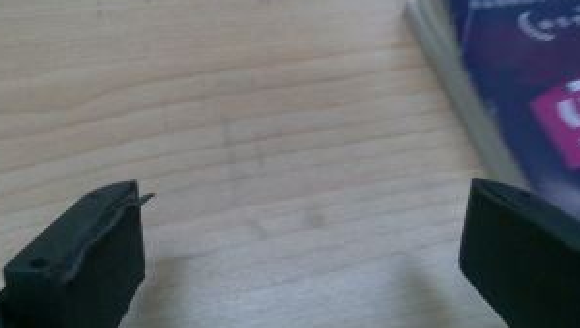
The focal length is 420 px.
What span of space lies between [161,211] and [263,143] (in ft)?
0.126

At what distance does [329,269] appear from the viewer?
0.116 metres

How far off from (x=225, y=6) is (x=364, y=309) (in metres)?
0.124

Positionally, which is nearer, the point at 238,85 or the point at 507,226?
the point at 507,226

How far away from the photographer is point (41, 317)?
2.23 inches

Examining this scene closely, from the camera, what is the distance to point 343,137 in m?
0.138

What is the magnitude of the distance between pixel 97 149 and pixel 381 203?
0.296ft

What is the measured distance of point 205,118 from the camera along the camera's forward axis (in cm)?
13.9

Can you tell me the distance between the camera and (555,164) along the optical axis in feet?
0.399

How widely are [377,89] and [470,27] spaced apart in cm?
3.7

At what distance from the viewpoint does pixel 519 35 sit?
14.8cm

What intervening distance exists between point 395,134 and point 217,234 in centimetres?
6.6

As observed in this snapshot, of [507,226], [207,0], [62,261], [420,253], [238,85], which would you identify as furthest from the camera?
[207,0]

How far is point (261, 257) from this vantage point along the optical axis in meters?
0.116

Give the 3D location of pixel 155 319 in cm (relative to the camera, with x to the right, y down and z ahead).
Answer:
(-3.5, 4.1, 10.6)

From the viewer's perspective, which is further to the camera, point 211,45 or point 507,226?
point 211,45

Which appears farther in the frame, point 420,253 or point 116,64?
point 116,64

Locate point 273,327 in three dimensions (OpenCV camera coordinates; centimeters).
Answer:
(-0.4, 4.3, 10.8)

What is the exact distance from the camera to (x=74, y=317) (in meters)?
0.060

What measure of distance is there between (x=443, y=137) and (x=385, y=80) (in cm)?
2.9

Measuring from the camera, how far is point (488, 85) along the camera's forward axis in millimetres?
135

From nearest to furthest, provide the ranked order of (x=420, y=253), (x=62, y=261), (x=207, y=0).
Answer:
(x=62, y=261) → (x=420, y=253) → (x=207, y=0)

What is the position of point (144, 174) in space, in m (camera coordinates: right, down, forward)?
(-0.045, 0.003, 0.127)
